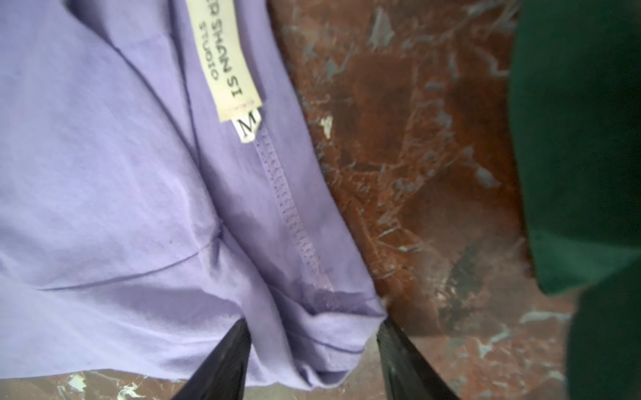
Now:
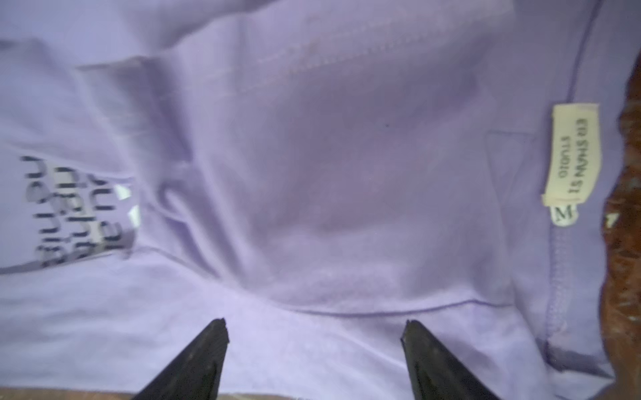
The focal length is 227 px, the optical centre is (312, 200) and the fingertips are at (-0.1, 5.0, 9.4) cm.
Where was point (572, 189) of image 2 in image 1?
[233, 90]
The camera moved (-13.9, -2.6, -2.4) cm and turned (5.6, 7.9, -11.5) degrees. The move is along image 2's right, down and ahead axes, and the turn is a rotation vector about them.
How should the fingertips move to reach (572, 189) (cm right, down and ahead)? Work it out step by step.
Match in image 1: (233, 90)
Lens distortion: small
Without the rotation = (233, 90) rotated by (-5.6, -7.9, 11.5) degrees = (223, 95)
Parallax in x = 223 − 572 = -349 px
Pixels from centre = 223 − 312 = -89 px
Depth = (focal length × move right − pixels from centre × move ahead) ÷ parallax = (227 × (-13.9) − (-89) × (-2.4)) ÷ (-349) = (-3155.3 − 213.6) ÷ (-349) = -3368.9 ÷ (-349) = 9.7 cm
Right of the camera = (x − centre x) × depth ÷ focal length = (572 − 312) × 9.7 ÷ 227 = 11.1 cm
Down from the camera = (y − centre y) × depth ÷ focal length = (189 − 200) × 9.7 ÷ 227 = -0.5 cm
From the fingertips = (right, down, depth) − fingertips = (11.1, -0.5, 9.7) − (-0.1, 5.0, 9.4) = (11.2, -5.5, 0.3) cm
Would the fingertips close on that exact spot? no
